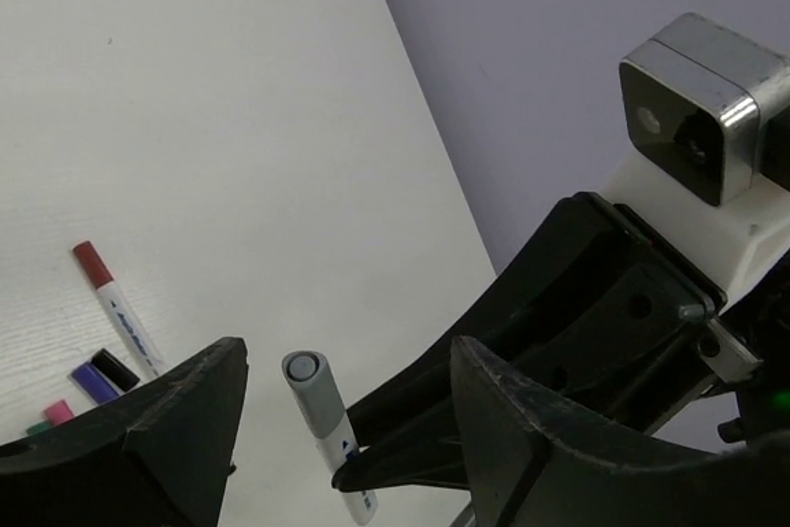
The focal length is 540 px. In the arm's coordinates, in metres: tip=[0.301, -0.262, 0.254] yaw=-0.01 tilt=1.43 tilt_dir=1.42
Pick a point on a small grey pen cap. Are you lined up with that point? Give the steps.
Small grey pen cap: pixel (307, 375)
Spot straight below the gripper: (56, 455)
Gap right in the picture ≈ -0.008 m, after correcting for the viewing angle (in raw pixels, the point is right of the landing spot)
Gap up in the picture ≈ -0.009 m, after correcting for the viewing angle (in raw pixels, the point is above the landing spot)
Picture right, in the arm's axes = (cos(yaw), sin(yaw)) = (cos(-0.01), sin(-0.01)) = (1.000, -0.010)
Picture up, in the arm's axes = (-sin(yaw), cos(yaw)) = (0.010, 1.000)
Move = gap right × picture right + gap up × picture up = -0.008 × (1.000, -0.010) + (-0.009) × (0.010, 1.000) = (-0.008, -0.009) m
Target = tip + move = (0.301, -0.262) + (-0.008, -0.009) = (0.293, -0.271) m
Distance to move = √((-0.008)² + (-0.009)²) = 0.012 m
Lined up (within 0.02 m)? 0.012 < 0.02, so yes
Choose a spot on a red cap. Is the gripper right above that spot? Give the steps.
Red cap: pixel (85, 252)
Spot straight below the gripper: (56, 455)
Gap right in the picture ≈ -0.016 m, after correcting for the viewing angle (in raw pixels, the point is right of the landing spot)
Gap up in the picture ≈ 0.122 m
Picture right, in the arm's axes = (cos(yaw), sin(yaw)) = (cos(-0.01), sin(-0.01)) = (1.000, -0.010)
Picture up, in the arm's axes = (-sin(yaw), cos(yaw)) = (0.010, 1.000)
Move = gap right × picture right + gap up × picture up = -0.016 × (1.000, -0.010) + 0.122 × (0.010, 1.000) = (-0.015, 0.122) m
Target = tip + move = (0.301, -0.262) + (-0.015, 0.122) = (0.286, -0.140) m
Distance to move = √((-0.015)² + 0.122²) = 0.123 m
Lined up (within 0.02 m)? 0.123 ≥ 0.02, so no
